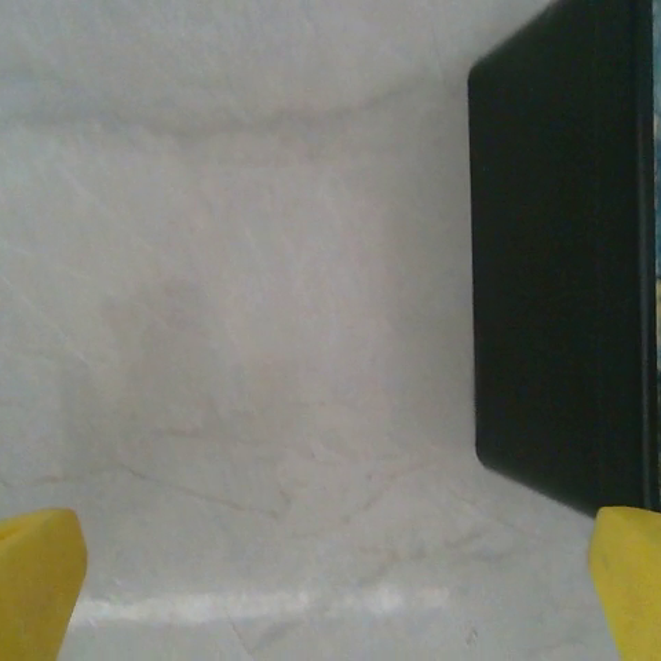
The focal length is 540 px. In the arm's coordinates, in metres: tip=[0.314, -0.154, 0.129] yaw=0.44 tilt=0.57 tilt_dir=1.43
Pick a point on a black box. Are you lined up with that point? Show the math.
Black box: pixel (625, 171)
Spot straight below the gripper: (234, 434)
Gap right in the picture ≈ 0.092 m
Gap up in the picture ≈ 0.078 m
Picture right, in the arm's axes = (cos(yaw), sin(yaw)) = (cos(0.44), sin(0.44)) = (0.905, 0.426)
Picture up, in the arm's axes = (-sin(yaw), cos(yaw)) = (-0.426, 0.905)
Move = gap right * picture right + gap up * picture up = 0.092 * (0.905, 0.426) + 0.078 * (-0.426, 0.905) = (0.050, 0.110) m
Target = tip + move = (0.314, -0.154) + (0.050, 0.110) = (0.364, -0.044) m
Length of the move = sqrt(0.050^2 + 0.110^2) = 0.121 m
Lined up (within 0.02 m)? 0.121 >= 0.02, so no
